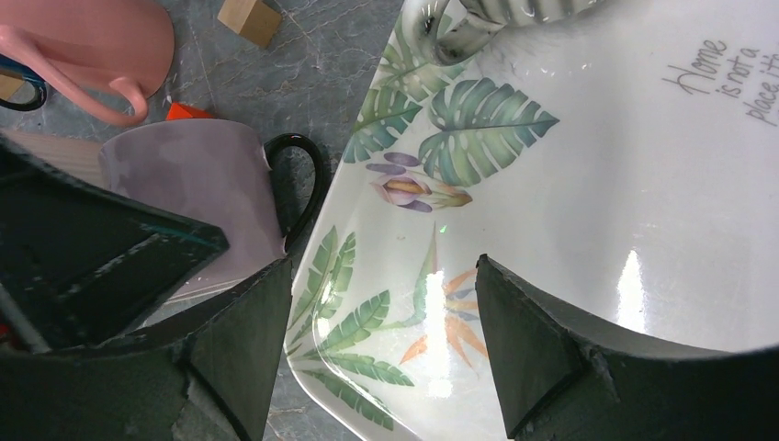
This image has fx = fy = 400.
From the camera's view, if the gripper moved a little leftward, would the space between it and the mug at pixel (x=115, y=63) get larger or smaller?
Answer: Smaller.
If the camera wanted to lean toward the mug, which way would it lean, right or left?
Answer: Left.
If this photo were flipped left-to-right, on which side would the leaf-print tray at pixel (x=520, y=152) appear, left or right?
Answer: Left.
